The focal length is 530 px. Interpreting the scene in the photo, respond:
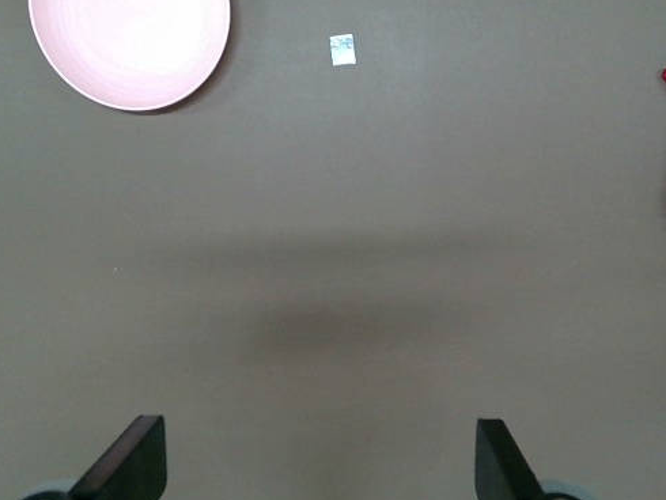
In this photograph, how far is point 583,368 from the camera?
61.4 centimetres

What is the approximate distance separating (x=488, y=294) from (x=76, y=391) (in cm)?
49.7

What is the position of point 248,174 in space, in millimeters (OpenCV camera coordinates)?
(-92, -83, 576)

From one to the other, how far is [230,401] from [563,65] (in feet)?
1.75

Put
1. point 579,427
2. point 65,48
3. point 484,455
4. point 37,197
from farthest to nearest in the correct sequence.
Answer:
point 579,427
point 37,197
point 65,48
point 484,455

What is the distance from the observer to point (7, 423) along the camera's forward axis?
2.137 feet

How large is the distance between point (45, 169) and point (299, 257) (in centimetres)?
29.3

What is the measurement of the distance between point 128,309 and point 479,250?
0.41 meters

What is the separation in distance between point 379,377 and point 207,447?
8.95 inches

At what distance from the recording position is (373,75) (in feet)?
1.80

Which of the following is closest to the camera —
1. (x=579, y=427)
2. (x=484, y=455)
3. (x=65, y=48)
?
(x=484, y=455)

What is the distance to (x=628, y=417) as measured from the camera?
24.64 inches

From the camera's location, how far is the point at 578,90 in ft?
1.79

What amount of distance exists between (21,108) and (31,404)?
34.5 centimetres

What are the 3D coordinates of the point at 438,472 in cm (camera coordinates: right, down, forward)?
(13.0, 27.3, 65.0)

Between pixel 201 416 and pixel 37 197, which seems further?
pixel 201 416

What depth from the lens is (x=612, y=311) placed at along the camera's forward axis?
59.8 cm

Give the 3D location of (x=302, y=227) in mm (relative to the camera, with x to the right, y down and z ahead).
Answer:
(-33, -25, 587)

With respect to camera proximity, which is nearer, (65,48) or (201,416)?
(65,48)

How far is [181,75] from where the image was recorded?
547 millimetres

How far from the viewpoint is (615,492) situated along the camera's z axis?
0.65 meters

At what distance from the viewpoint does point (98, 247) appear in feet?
1.97

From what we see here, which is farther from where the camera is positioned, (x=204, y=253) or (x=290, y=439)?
(x=290, y=439)
